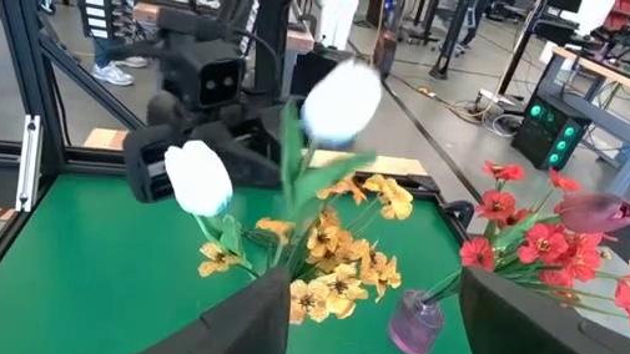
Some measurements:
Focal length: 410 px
Q: To get the dark-red bud out of the picture by the shortest sideways route, do I slide it right or left?
A: right
Q: To line up the gripper with the dark-red bud, which way, right or left, should the gripper be moved in the camera's view?
A: right
